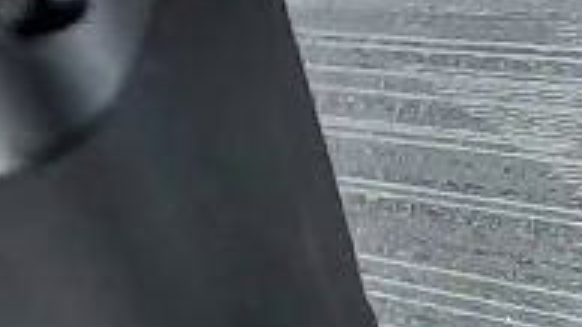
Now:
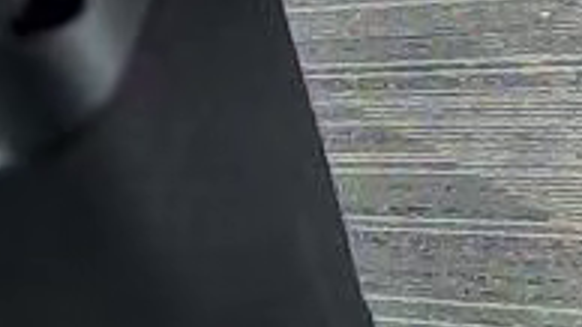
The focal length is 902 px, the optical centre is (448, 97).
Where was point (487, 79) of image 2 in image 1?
[557, 67]
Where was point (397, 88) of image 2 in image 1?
[468, 66]
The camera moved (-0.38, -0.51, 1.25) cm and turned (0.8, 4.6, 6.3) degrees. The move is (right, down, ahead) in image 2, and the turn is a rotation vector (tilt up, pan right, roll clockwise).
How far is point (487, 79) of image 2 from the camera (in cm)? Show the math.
Match in image 1: (557, 67)
Lens distortion: small
With the camera's turn undone = (557, 67) rotated by (-0.8, -4.6, -6.3) degrees = (481, 72)
Shift in y = 72 - 79 = -7 px, too small to triangulate
Estimated depth ~ 62.9 cm
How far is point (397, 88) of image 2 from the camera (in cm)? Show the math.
Match in image 1: (468, 66)
Lens distortion: small
With the camera's turn undone = (468, 66) rotated by (-0.8, -4.6, -6.3) degrees = (393, 81)
Shift in y = 81 - 88 = -7 px, too small to triangulate
Estimated depth ~ 65.2 cm
